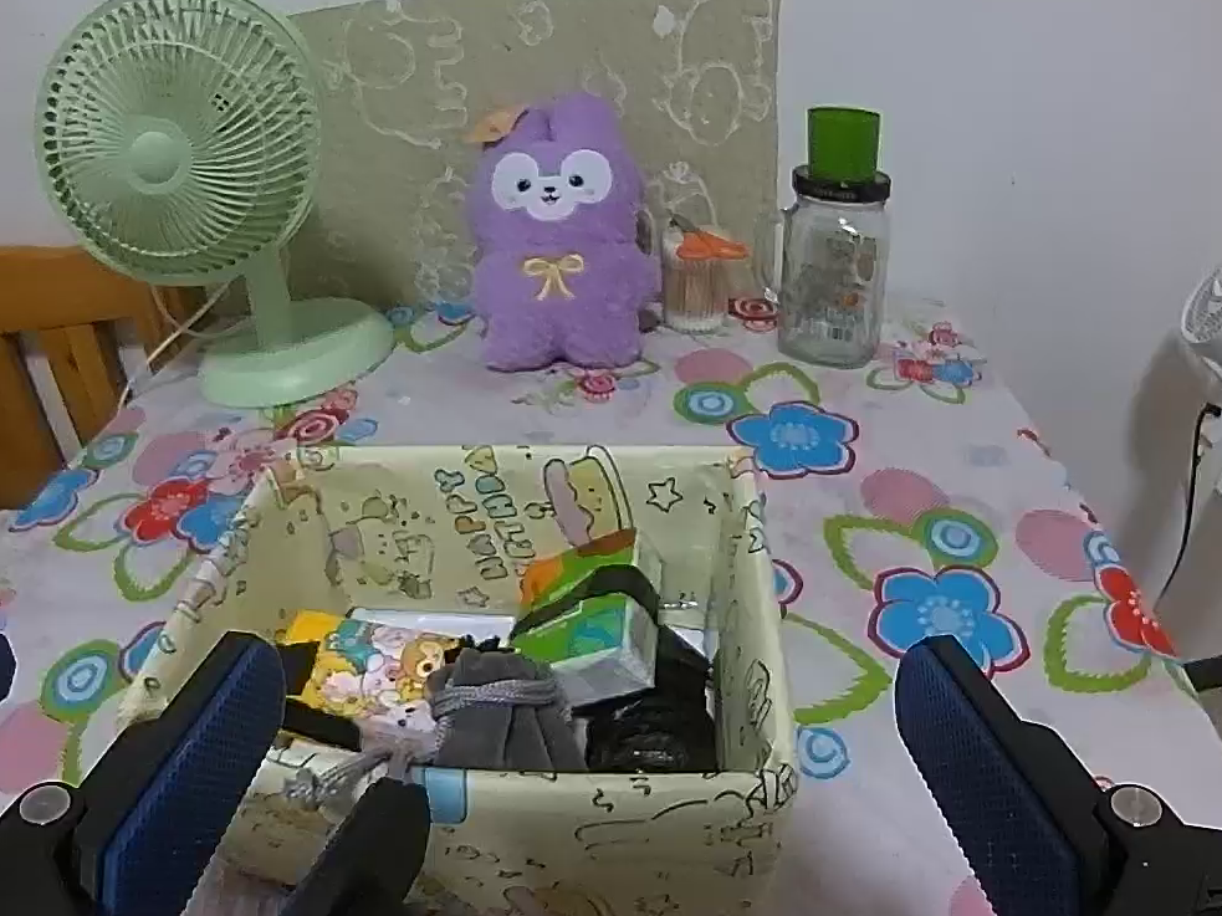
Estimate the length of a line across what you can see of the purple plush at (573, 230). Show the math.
Physical size ~ 12.1 cm
Endpoints: (473, 235), (634, 228)
Size in pixels = sqrt((634 - 473)**2 + (235 - 228)**2) = 161 px
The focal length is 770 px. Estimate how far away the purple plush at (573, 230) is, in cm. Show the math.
Depth = focal length * physical size / size in pixels = 770 * 12.1 / 161 = 57.9 cm
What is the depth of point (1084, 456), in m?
0.738
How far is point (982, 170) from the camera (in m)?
0.598
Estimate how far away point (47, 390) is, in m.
0.766
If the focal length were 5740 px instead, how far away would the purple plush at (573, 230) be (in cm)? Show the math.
Depth = focal length * physical size / size in pixels = 5740 * 12.1 / 161 = 431.4 cm
